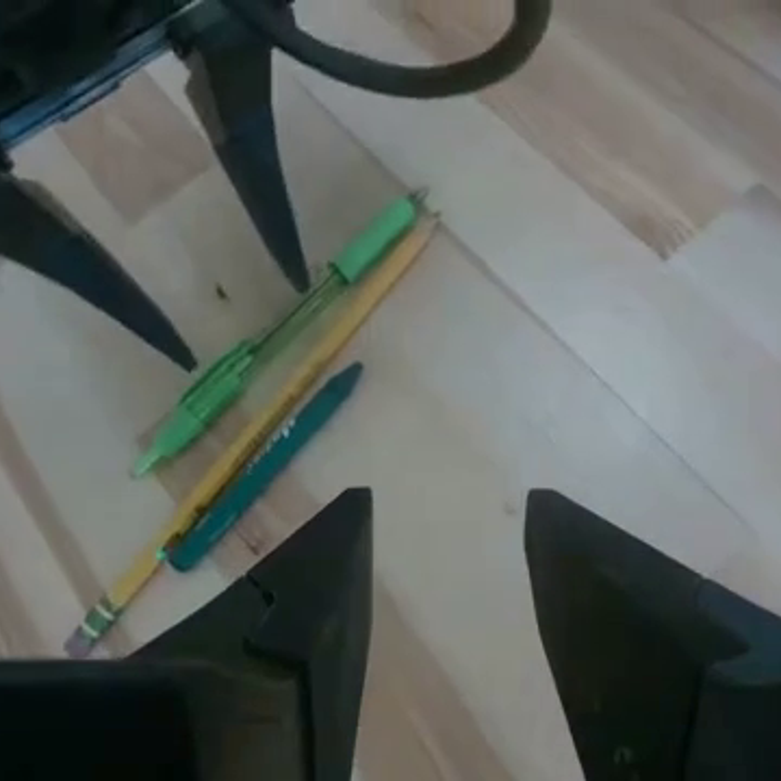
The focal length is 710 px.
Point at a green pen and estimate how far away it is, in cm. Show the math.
Position in the image: (215, 391)
Opposite edges: (133, 471), (419, 192)
Size in pixels = √((419 − 133)² + (471 − 192)²) = 400 px
Real size ≈ 14.1 cm
Distance = focal length × real size / size in pixels = 710 × 14.1 / 400 = 25.0 cm
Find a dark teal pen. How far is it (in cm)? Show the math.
Position in the image: (306, 424)
Opposite edges: (175, 567), (358, 365)
Size in pixels = √((358 − 175)² + (567 − 365)²) = 273 px
Real size ≈ 8.9 cm
Distance = focal length × real size / size in pixels = 710 × 8.9 / 273 = 23.1 cm
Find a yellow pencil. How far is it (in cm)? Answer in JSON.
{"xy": [105, 615], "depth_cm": 22.9}
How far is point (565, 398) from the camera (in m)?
0.227
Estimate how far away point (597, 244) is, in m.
0.241
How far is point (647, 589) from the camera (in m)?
0.073
